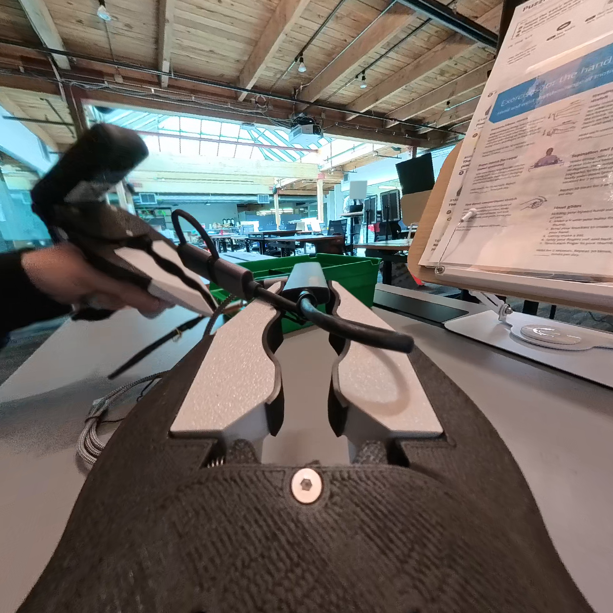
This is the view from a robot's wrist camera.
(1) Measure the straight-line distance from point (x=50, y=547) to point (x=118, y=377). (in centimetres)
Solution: approx. 20.3 cm
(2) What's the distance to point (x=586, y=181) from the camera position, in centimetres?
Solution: approx. 26.6 cm
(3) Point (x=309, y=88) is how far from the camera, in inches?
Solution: approx. 190.8 in
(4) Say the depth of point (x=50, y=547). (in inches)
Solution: approx. 5.8 in
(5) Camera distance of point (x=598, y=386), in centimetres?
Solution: approx. 26.2 cm
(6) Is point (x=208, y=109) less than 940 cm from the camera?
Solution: yes
